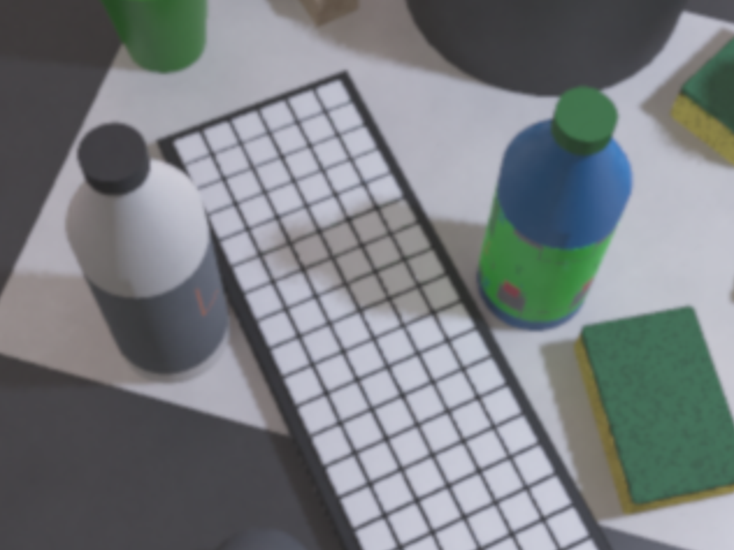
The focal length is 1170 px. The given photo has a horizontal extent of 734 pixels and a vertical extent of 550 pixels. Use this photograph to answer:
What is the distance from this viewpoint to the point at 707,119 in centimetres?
73.1

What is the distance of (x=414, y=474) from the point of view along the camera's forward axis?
2.087ft

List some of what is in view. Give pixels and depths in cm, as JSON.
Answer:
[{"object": "bottle", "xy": [553, 214], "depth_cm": 57.4}, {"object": "sponge", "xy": [660, 409], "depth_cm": 64.0}]

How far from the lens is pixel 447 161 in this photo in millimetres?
742

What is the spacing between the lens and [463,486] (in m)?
0.634

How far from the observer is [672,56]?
2.560ft

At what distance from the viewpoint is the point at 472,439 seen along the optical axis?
645mm

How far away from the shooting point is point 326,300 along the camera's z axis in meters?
0.680
